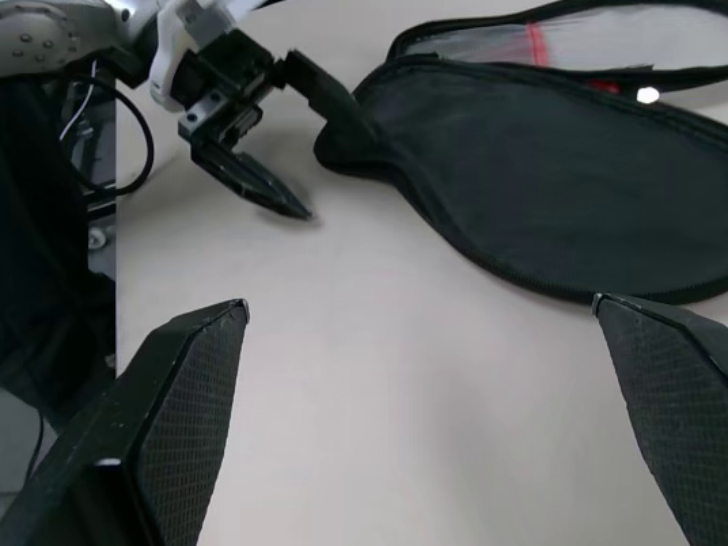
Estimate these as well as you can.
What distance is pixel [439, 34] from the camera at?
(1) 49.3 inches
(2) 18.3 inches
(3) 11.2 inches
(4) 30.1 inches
(2) 18.3 inches
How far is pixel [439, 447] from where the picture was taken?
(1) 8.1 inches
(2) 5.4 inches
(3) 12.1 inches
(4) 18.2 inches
(1) 8.1 inches
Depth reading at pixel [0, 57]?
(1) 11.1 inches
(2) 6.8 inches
(1) 11.1 inches
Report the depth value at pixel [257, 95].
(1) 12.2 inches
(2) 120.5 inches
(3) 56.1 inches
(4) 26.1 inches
(1) 12.2 inches
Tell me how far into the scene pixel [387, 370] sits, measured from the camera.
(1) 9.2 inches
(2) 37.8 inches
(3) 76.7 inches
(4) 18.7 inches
(1) 9.2 inches
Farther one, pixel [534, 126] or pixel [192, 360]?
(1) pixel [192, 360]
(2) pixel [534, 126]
(2) pixel [534, 126]
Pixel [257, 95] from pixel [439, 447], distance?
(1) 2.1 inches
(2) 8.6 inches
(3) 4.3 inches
(2) 8.6 inches
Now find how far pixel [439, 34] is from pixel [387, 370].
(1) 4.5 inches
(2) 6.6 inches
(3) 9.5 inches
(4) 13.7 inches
(4) 13.7 inches
